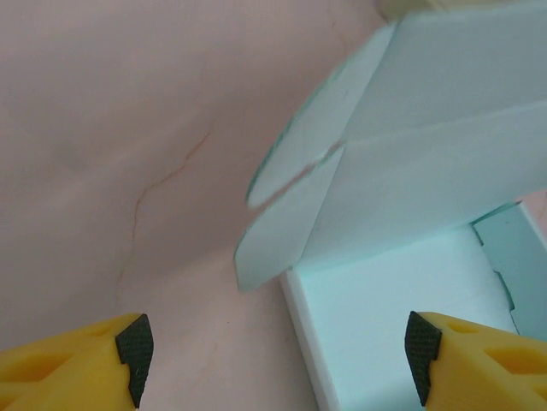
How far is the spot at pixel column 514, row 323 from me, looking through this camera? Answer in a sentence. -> That's 0.220 meters.
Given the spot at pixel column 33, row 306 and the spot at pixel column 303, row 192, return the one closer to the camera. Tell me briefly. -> The spot at pixel column 303, row 192, I think.
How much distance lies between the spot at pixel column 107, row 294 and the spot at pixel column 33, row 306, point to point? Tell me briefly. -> Roughly 0.040 meters.
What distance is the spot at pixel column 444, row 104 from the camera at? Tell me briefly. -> Estimated at 0.085 meters.
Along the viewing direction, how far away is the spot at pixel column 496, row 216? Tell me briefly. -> 0.219 meters or so.
